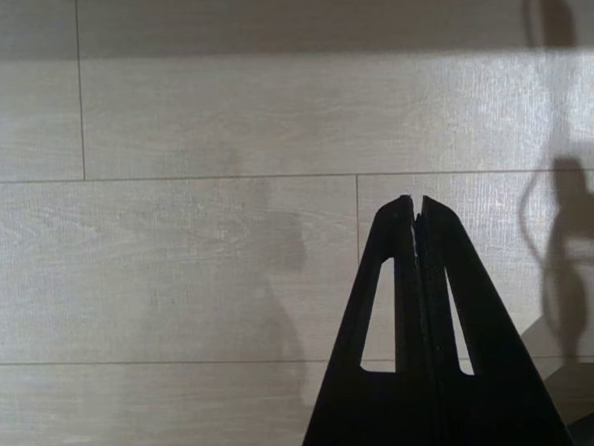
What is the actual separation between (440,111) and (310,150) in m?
0.139

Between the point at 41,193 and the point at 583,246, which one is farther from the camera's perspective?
the point at 41,193

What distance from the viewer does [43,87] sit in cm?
59.4

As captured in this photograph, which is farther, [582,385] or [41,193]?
[41,193]

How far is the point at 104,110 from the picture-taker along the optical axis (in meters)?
0.585

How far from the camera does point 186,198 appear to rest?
1.890ft

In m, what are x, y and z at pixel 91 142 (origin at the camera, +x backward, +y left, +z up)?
(-0.590, 0.213, 0.085)

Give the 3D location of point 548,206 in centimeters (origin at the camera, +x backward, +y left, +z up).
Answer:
(-51.6, -26.0, 1.8)

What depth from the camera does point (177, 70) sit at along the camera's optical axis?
22.46 inches

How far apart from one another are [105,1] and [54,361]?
1.270ft

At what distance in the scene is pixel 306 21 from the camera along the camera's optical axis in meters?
0.546

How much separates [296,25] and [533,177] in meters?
0.289

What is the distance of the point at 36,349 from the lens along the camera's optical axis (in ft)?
2.009

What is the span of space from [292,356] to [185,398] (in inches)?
5.03

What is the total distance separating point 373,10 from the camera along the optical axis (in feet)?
1.752

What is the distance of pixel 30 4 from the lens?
0.591m
